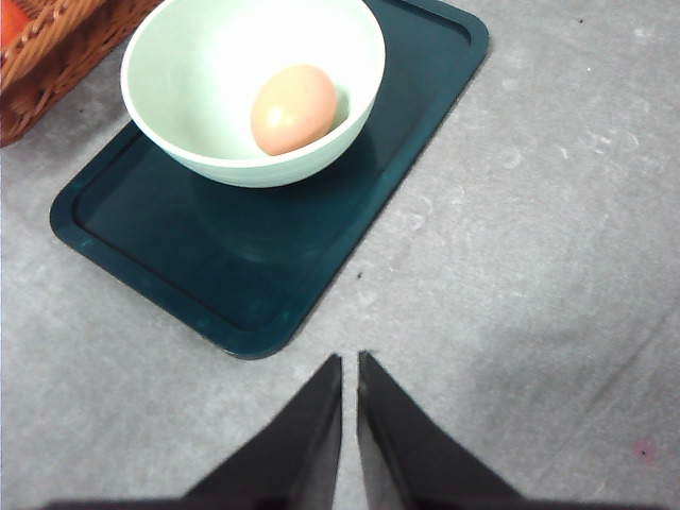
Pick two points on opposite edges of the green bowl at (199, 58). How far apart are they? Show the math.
Real span: about 12.5 cm
Opposite edges: (122, 93), (375, 93)
Span in pixels = 375 - 122 = 253 px
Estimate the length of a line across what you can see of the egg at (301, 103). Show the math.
Real span: about 5.1 cm
Opposite edges: (251, 129), (333, 88)
Span in pixels = sqrt((333 - 251)^2 + (129 - 88)^2) = 92 px
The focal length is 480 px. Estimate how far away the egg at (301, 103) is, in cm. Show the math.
Depth = focal length * real span / span in pixels = 480 * 5.1 / 92 = 26.6 cm
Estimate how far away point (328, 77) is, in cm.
27.4
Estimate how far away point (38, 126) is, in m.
0.309
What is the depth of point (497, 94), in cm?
30.9
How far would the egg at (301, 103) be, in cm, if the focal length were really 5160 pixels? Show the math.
Depth = focal length * real span / span in pixels = 5160 * 5.1 / 92 = 286.0 cm
